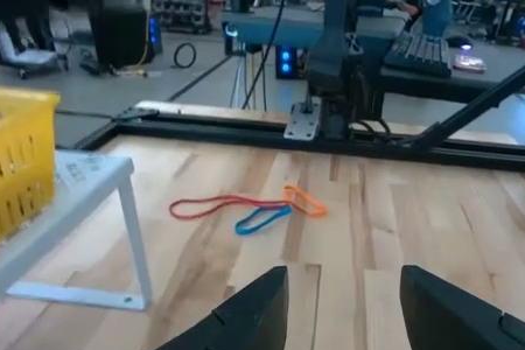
1. alignment move for the yellow basket at (8, 140)? A rough figure will do.
Left 15 cm, then up 3 cm.
2. What distance separates the yellow basket at (8, 140) from the camera? A rough figure will do.
17 cm.
